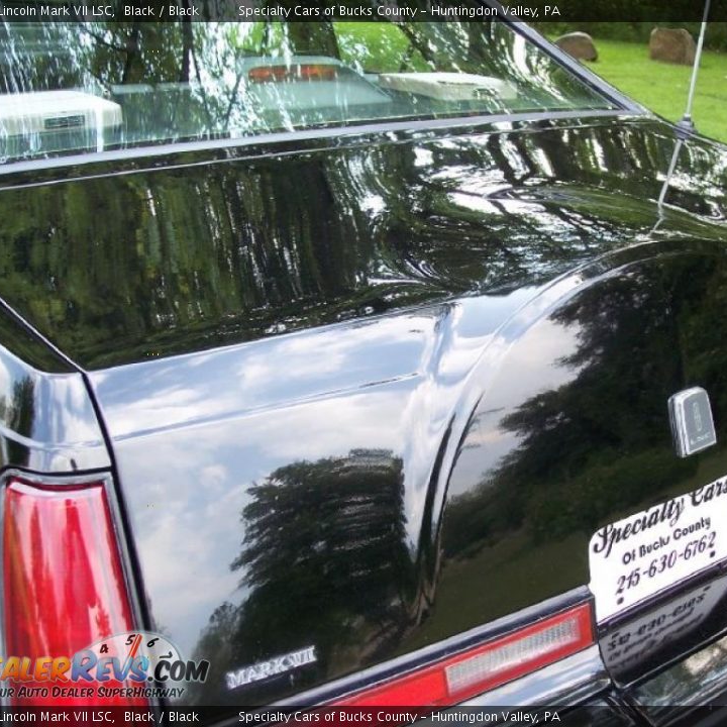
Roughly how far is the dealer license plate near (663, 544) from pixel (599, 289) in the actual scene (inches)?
16.2
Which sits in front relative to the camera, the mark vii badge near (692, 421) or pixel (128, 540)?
pixel (128, 540)
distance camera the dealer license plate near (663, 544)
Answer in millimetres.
2111
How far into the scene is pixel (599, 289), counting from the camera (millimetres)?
1959
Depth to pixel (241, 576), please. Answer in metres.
1.728
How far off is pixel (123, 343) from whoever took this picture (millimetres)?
1768
